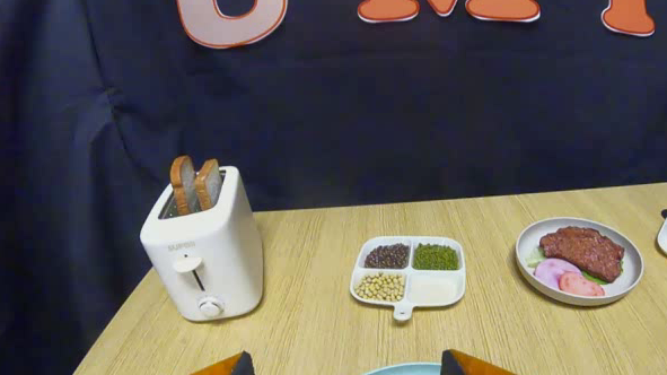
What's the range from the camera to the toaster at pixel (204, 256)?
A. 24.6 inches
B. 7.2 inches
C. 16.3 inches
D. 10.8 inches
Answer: C. 16.3 inches
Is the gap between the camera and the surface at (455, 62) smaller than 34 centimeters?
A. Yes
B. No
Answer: B. No
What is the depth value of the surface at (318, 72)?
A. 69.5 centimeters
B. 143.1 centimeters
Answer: A. 69.5 centimeters
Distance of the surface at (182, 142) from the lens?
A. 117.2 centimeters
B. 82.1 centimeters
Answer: B. 82.1 centimeters
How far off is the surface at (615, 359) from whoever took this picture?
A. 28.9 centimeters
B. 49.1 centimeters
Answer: A. 28.9 centimeters
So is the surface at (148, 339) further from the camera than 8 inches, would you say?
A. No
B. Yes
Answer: B. Yes
